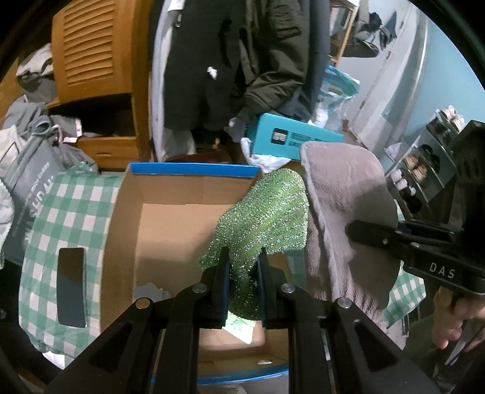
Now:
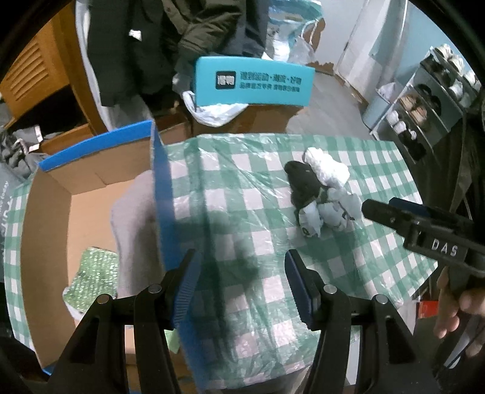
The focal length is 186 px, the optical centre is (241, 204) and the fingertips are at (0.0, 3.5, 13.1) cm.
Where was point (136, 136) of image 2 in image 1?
[242, 174]
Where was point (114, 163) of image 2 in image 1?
[208, 188]
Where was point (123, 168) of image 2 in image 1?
[211, 194]
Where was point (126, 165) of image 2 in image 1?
[214, 193]
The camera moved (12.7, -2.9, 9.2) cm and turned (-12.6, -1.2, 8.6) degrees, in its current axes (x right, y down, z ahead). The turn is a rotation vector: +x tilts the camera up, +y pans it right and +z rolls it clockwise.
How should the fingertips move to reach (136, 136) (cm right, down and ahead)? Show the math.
Match in image 1: (242, 174)
Lens distortion: too large to triangulate
Depth by eye: about 19.8 cm
Right of the camera: about -13.3 cm
Down from the camera: about -8.7 cm
Offset = (right, down, depth) - fingertips = (-13.3, -8.7, 19.8) - (0.0, 3.5, 13.1) = (-13.3, -12.2, 6.7) cm
If I closed now, would that point be between the fingertips? no
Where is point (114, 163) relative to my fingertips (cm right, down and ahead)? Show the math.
Match in image 1: (208, 188)
Lens distortion: too large to triangulate
Depth by eye: about 22.4 cm
Right of the camera: about -18.8 cm
Down from the camera: about -6.1 cm
Offset = (right, down, depth) - fingertips = (-18.8, -6.1, 22.4) - (0.0, 3.5, 13.1) = (-18.8, -9.6, 9.3) cm
If I closed now, would that point be between the fingertips? no
